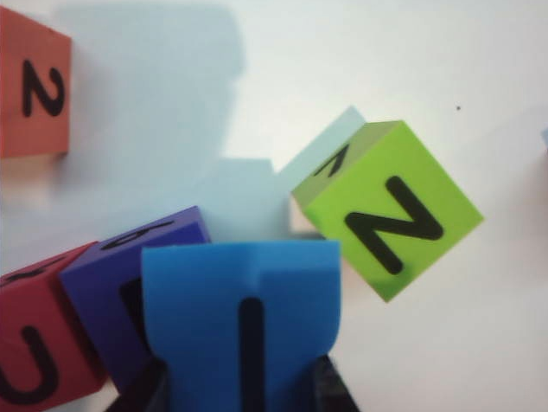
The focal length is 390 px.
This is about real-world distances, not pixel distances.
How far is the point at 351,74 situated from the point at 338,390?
146 millimetres

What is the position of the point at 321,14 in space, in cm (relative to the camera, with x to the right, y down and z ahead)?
(2.2, -8.7, 17.8)

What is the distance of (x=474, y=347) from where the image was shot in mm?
217

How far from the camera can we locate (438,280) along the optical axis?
0.21 m

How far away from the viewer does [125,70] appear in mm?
180

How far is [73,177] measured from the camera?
0.19 m

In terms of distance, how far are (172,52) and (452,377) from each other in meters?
0.23

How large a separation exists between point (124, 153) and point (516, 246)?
20.4 centimetres

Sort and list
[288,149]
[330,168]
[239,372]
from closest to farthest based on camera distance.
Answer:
[239,372] < [330,168] < [288,149]

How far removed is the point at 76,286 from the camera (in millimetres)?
147

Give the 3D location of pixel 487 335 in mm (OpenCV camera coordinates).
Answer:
(117, 71, 215)

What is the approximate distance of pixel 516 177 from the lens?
0.20m

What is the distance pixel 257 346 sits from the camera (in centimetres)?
9.8

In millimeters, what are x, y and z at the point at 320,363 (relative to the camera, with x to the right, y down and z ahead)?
(10, 35, 89)

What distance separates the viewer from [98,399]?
213mm

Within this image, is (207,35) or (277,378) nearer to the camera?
(277,378)

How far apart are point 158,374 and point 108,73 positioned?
144mm

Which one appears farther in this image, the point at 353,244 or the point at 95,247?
the point at 95,247

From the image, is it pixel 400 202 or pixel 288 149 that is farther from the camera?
pixel 288 149

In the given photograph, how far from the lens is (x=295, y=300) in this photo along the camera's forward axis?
9.9 centimetres

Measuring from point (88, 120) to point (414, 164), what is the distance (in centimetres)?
14.5

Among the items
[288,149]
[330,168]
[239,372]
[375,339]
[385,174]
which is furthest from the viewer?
[375,339]

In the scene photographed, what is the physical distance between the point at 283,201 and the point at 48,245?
0.385ft
